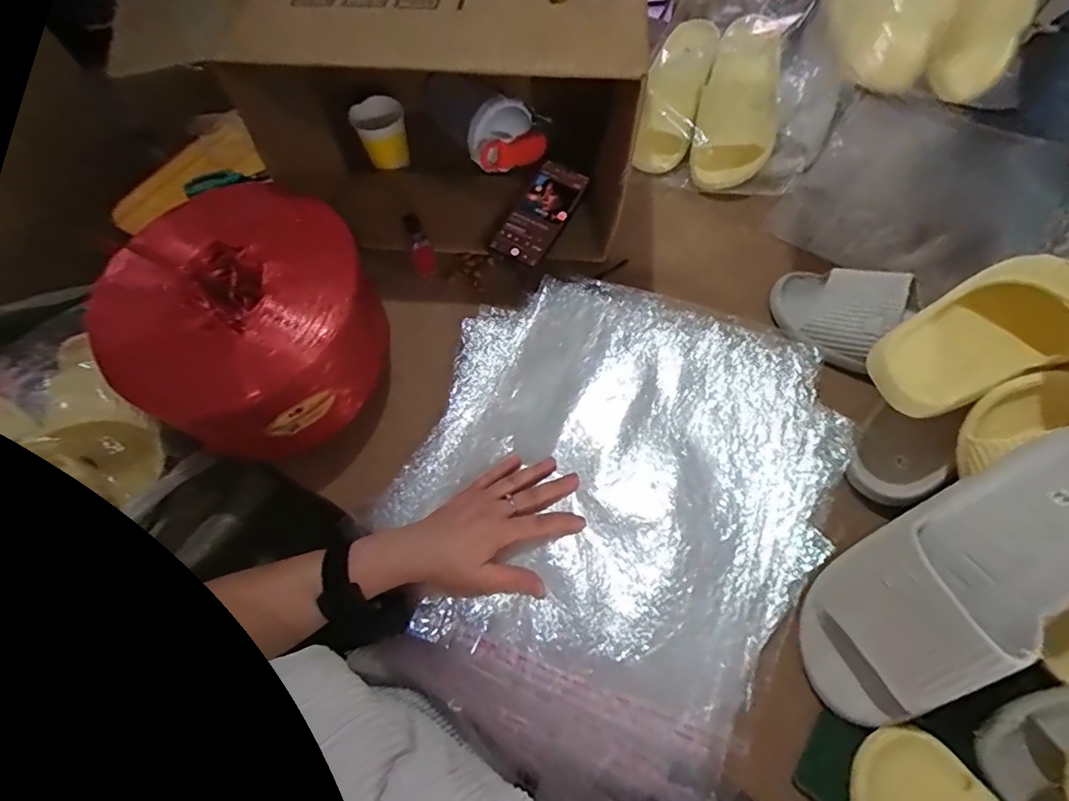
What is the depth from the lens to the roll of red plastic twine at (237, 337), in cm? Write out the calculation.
Edge pixels: (85, 324), (389, 324)
Real span parallel to the image plane ≈ 33.5 cm
Span in the image = 389 - 85 = 304 px
Focal length ≈ 510 px
Depth = focal length × real span / span in the image = 510 × 33.5 / 304 = 56.2 cm
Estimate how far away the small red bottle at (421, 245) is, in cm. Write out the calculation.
Edge pixels: (412, 213), (427, 276)
Real span parallel to the image plane ≈ 7.8 cm
Span in the image = √((427 - 412)² + (276 - 213)²) = 65 px
Depth = focal length × real span / span in the image = 510 × 7.8 / 65 = 61.2 cm
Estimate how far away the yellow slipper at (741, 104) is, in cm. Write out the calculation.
Edge pixels: (753, 14), (722, 191)
Real span parallel to the image plane ≈ 24.3 cm
Span in the image = √((753 - 722)² + (191 - 14)²) = 180 px
Depth = focal length × real span / span in the image = 510 × 24.3 / 180 = 68.8 cm
